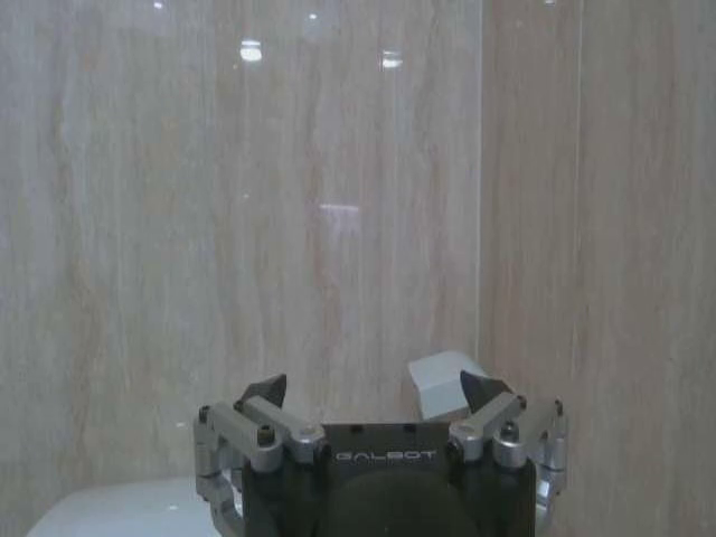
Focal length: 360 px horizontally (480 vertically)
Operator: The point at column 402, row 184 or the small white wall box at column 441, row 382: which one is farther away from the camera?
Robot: I'd go with the point at column 402, row 184.
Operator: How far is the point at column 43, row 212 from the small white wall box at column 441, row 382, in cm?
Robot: They're about 65.2 cm apart.
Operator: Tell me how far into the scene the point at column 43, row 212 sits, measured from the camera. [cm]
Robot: About 57.2 cm.
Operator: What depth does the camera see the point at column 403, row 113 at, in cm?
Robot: Roughly 63.9 cm.
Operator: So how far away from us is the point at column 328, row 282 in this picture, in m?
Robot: 0.626 m, roughly.
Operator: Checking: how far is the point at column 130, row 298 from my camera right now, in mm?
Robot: About 588 mm.
